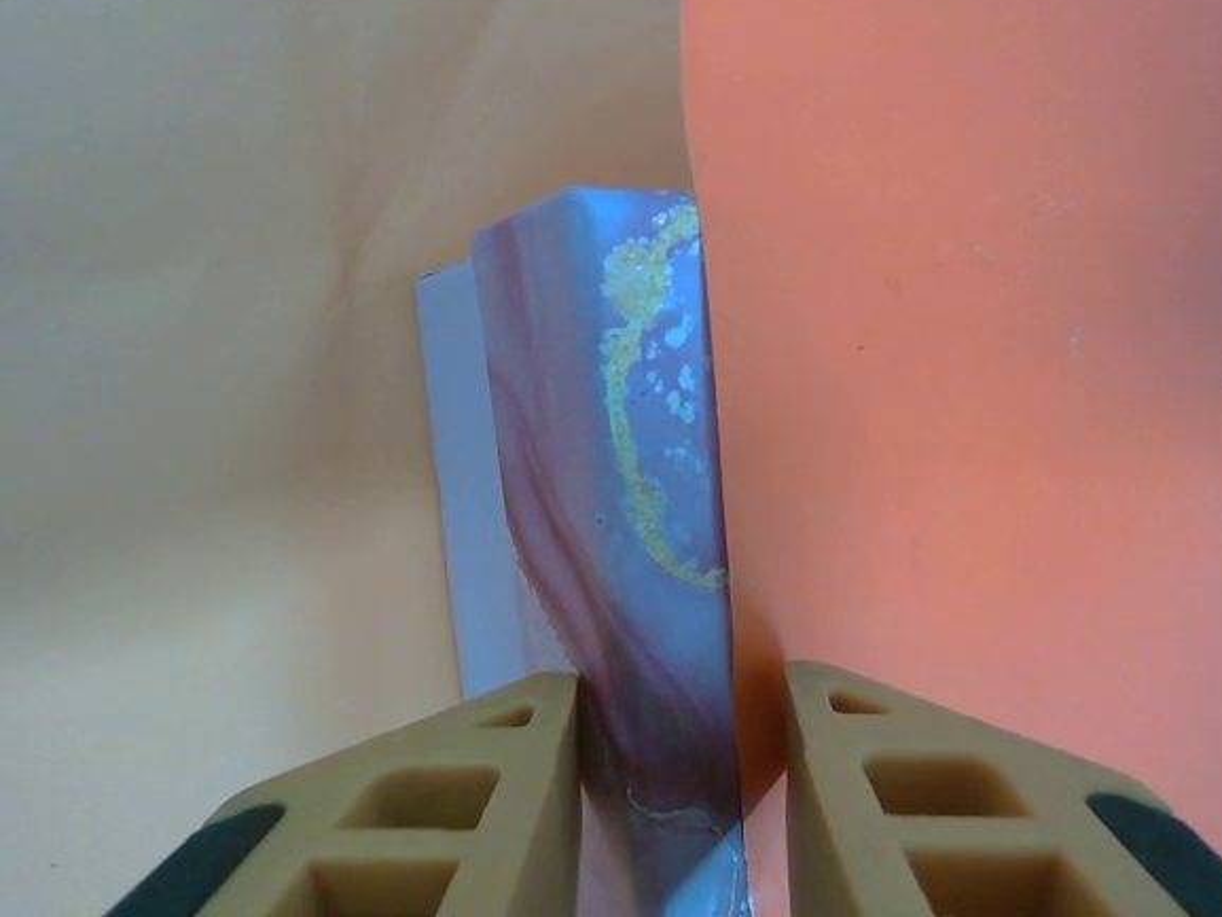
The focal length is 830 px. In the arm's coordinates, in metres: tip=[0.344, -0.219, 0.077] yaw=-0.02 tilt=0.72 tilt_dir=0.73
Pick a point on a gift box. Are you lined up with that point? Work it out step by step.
Gift box: pixel (613, 515)
Going straight down, the gripper lands at: (676, 704)
Gap right in the picture ≈ -0.012 m
Gap up in the picture ≈ 0.024 m
Picture right, in the arm's axes = (cos(yaw), sin(yaw)) = (cos(-0.02), sin(-0.02)) = (1.000, -0.020)
Picture up, in the arm's axes = (-sin(yaw), cos(yaw)) = (0.020, 1.000)
Move = gap right × picture right + gap up × picture up = -0.012 × (1.000, -0.020) + 0.024 × (0.020, 1.000) = (-0.012, 0.024) m
New position = tip + move = (0.344, -0.219) + (-0.012, 0.024) = (0.332, -0.195) m
Distance to move = √((-0.012)² + 0.024²) = 0.027 m
Lined up (within 0.02 m)? 0.027 ≥ 0.02, so no
